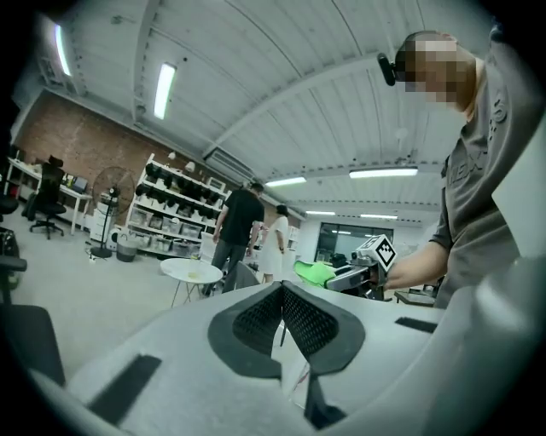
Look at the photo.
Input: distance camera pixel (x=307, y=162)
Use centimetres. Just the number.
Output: 275.4
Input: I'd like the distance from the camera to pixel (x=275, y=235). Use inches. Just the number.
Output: 80.9
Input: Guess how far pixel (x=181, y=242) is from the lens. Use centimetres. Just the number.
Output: 244.5
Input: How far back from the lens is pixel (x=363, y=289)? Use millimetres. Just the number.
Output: 240
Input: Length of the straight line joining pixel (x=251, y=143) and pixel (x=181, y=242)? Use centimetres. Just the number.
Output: 267.2
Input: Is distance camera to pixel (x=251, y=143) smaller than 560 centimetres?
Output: yes
